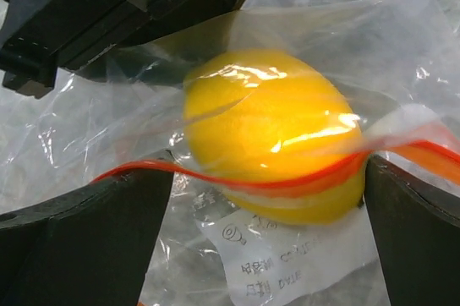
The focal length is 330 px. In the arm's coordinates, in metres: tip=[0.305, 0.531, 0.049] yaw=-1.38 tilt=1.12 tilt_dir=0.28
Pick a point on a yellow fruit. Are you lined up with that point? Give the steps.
Yellow fruit: pixel (254, 112)
Where the gripper would land if it went straight down: (265, 159)
Gap right in the picture ≈ 0.000 m
Gap up in the picture ≈ 0.016 m
Picture right, in the arm's axes = (cos(yaw), sin(yaw)) = (cos(-1.38), sin(-1.38)) = (0.190, -0.982)
Picture up, in the arm's axes = (-sin(yaw), cos(yaw)) = (0.982, 0.190)
Move = gap right × picture right + gap up × picture up = 0.000 × (0.190, -0.982) + 0.016 × (0.982, 0.190) = (0.016, 0.003) m
New position = tip + move = (0.305, 0.531) + (0.016, 0.003) = (0.321, 0.534) m
Distance to move = √(0.016² + 0.003²) = 0.016 m
Lined up (within 0.02 m)? 0.016 < 0.02, so yes
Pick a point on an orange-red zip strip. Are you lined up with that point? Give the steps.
Orange-red zip strip: pixel (448, 158)
Where the gripper would land if it went straight down: (265, 159)
Gap right in the picture ≈ 0.081 m
Gap up in the picture ≈ 0.002 m
Picture right, in the arm's axes = (cos(yaw), sin(yaw)) = (cos(-1.38), sin(-1.38)) = (0.190, -0.982)
Picture up, in the arm's axes = (-sin(yaw), cos(yaw)) = (0.982, 0.190)
Move = gap right × picture right + gap up × picture up = 0.081 × (0.190, -0.982) + 0.002 × (0.982, 0.190) = (0.017, -0.079) m
New position = tip + move = (0.305, 0.531) + (0.017, -0.079) = (0.322, 0.452) m
Distance to move = √(0.017² + (-0.079)²) = 0.081 m
Lined up (within 0.02 m)? 0.081 ≥ 0.02, so no
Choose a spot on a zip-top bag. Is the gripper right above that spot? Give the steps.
Zip-top bag: pixel (423, 44)
Where the gripper would land if it went straight down: (265, 159)
Gap right in the picture ≈ 0.080 m
Gap up in the picture ≈ 0.066 m
Picture right, in the arm's axes = (cos(yaw), sin(yaw)) = (cos(-1.38), sin(-1.38)) = (0.190, -0.982)
Picture up, in the arm's axes = (-sin(yaw), cos(yaw)) = (0.982, 0.190)
Move = gap right × picture right + gap up × picture up = 0.080 × (0.190, -0.982) + 0.066 × (0.982, 0.190) = (0.080, -0.066) m
New position = tip + move = (0.305, 0.531) + (0.080, -0.066) = (0.385, 0.465) m
Distance to move = √(0.080² + (-0.066)²) = 0.104 m
Lined up (within 0.02 m)? 0.104 ≥ 0.02, so no
